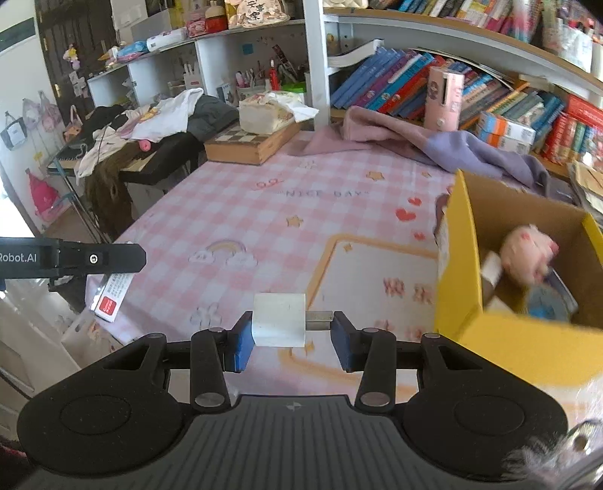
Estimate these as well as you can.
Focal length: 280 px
The range from the camera to the spot at [221, 48] is 77.8cm.
Checking the spot at [531, 305] against the spot at [397, 23], the farther from the camera turns out to be the spot at [397, 23].
In this image, the depth of the spot at [169, 211] is roughly 49.6cm.
The spot at [320, 47] sits 53.3cm from the camera.
Of the spot at [268, 171] and the spot at [274, 71], the one sitting further away is the spot at [274, 71].
